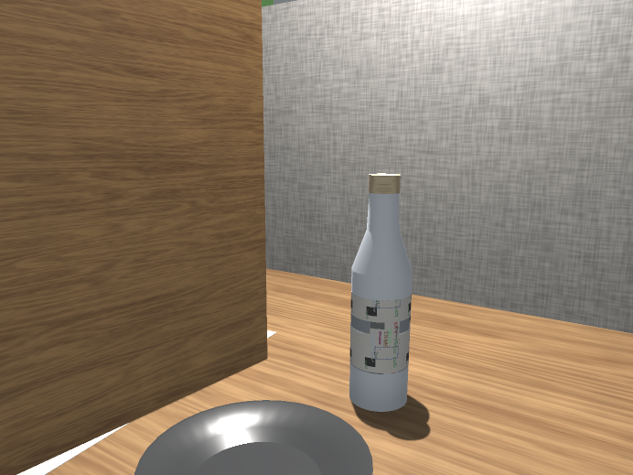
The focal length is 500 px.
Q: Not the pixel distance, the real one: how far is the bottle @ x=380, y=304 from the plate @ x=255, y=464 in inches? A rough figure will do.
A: 7
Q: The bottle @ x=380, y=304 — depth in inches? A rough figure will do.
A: 19
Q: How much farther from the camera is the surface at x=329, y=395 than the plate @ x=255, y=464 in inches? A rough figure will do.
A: 5
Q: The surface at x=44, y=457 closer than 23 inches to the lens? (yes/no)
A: Yes
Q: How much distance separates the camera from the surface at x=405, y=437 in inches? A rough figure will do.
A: 18
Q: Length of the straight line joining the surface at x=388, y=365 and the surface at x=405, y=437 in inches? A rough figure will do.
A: 3
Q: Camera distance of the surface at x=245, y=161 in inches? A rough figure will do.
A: 22
